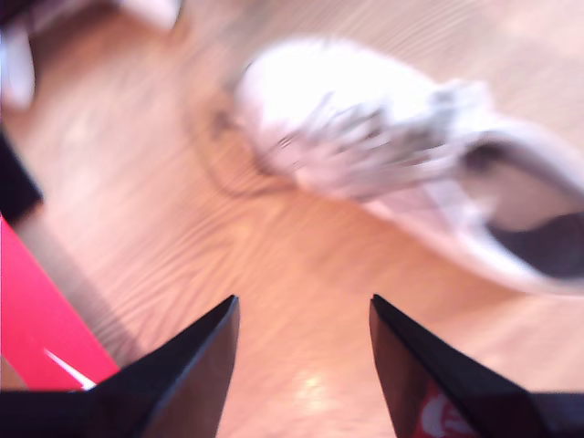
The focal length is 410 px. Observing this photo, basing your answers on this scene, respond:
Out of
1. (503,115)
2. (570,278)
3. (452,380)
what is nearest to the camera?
(452,380)

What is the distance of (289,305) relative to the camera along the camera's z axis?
31.3cm

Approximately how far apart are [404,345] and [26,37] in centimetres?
34.9

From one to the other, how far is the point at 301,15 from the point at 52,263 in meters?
0.269

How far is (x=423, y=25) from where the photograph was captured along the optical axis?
304mm

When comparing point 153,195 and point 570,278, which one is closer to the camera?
point 570,278

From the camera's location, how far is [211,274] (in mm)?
317

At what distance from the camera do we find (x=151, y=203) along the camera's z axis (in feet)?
1.048

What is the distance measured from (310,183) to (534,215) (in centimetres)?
15.9

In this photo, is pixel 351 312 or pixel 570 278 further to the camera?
pixel 351 312

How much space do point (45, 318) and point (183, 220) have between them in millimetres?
113

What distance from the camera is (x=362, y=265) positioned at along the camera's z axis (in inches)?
12.18

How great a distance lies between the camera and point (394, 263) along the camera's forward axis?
12.12 inches

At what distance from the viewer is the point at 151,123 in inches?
12.54

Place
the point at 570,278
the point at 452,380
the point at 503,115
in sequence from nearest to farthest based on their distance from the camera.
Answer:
the point at 452,380 → the point at 570,278 → the point at 503,115

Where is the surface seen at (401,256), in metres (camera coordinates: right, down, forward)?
(0.077, 0.028, 0.307)

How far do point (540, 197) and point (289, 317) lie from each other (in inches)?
7.79

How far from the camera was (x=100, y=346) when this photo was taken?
307mm

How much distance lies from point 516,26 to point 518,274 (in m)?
0.183

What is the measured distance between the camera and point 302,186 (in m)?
0.311

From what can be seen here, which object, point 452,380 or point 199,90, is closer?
point 452,380

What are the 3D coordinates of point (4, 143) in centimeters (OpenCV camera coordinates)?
(-22.9, -5.9, 32.5)

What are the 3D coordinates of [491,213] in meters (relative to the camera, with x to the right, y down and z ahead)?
(0.139, -0.004, 0.299)
